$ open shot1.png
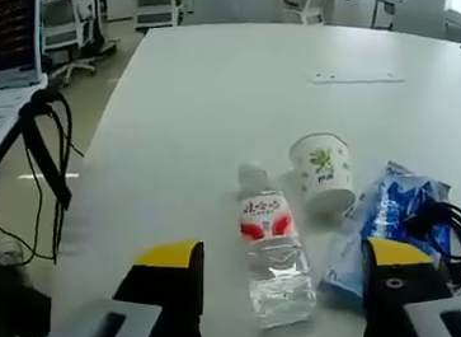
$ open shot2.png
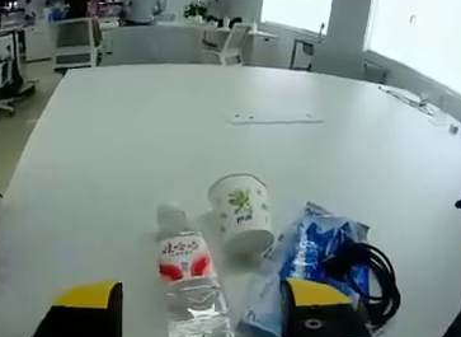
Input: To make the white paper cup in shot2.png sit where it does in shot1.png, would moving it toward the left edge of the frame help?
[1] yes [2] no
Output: 2
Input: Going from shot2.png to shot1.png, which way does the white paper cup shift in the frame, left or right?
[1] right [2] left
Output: 1
